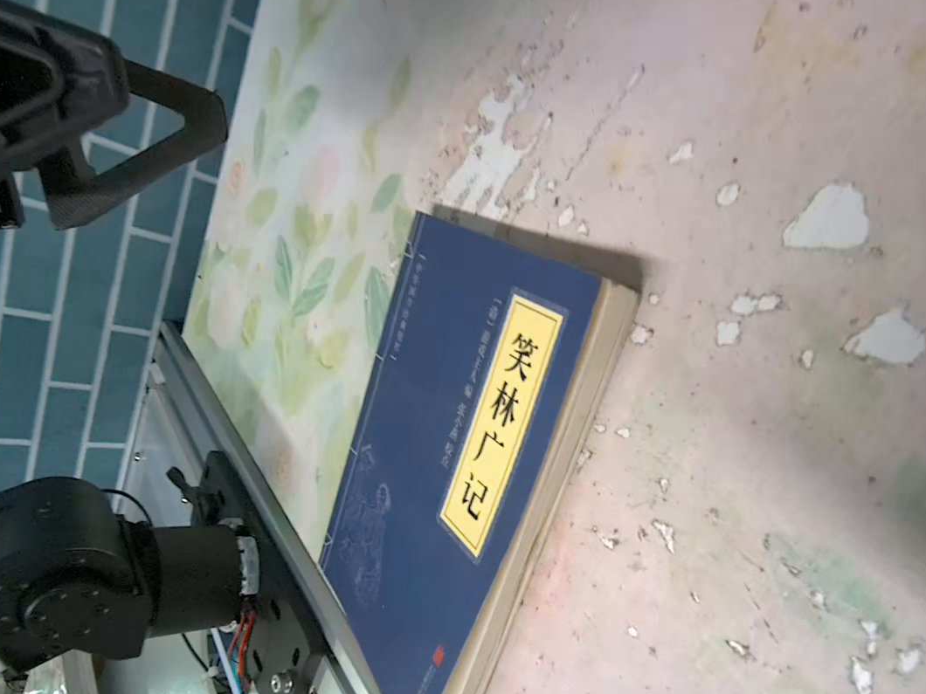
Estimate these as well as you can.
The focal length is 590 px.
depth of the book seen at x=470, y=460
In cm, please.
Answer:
24.0
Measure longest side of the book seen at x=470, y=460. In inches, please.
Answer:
7.5
